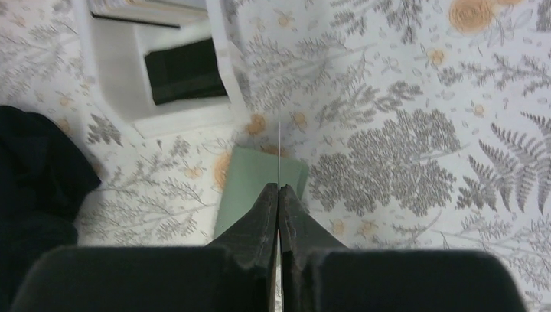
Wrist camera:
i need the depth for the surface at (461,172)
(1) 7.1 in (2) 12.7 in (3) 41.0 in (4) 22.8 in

2

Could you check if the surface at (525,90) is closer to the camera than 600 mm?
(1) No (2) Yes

2

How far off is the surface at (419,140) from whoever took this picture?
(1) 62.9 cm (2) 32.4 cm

2

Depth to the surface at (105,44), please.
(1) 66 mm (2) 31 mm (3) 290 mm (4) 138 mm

3

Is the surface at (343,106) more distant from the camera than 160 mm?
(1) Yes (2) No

1

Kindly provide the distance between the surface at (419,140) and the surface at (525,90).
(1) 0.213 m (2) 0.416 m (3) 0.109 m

3

